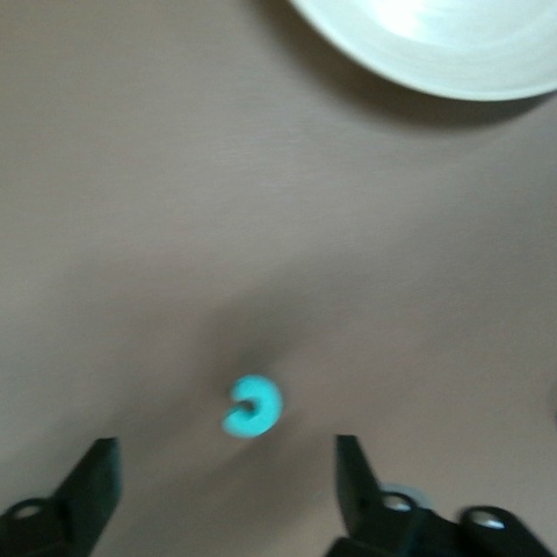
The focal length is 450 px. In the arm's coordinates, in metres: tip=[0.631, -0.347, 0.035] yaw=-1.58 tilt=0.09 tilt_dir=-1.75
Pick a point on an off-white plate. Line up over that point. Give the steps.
Off-white plate: pixel (457, 49)
Spot straight below the gripper: (226, 412)
Error right in the image ≈ 0.110 m
Error up in the image ≈ 0.163 m
Image right, in the arm's axes = (cos(yaw), sin(yaw)) = (cos(-1.58), sin(-1.58)) = (-0.009, -1.000)
Image up, in the arm's axes = (-sin(yaw), cos(yaw)) = (1.000, -0.009)
Move = error right × image right + error up × image up = 0.110 × (-0.009, -1.000) + 0.163 × (1.000, -0.009) = (0.162, -0.111) m
New position = tip + move = (0.631, -0.347) + (0.162, -0.111) = (0.793, -0.458) m
Distance to move = √(0.162² + (-0.111)²) = 0.196 m
Lined up before moving (within 0.02 m)? 0.196 ≥ 0.02, so no
